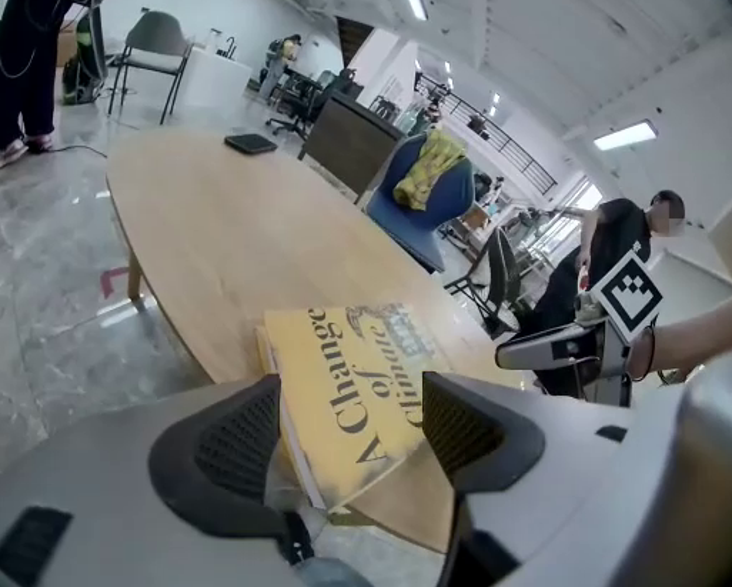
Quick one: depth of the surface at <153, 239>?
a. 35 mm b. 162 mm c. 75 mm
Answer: b
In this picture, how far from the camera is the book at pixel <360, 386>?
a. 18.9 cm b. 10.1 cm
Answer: a
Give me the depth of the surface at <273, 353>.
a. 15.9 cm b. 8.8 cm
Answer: a
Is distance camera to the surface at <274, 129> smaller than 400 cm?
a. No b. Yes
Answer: b
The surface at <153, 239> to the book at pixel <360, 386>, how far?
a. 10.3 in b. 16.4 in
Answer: a
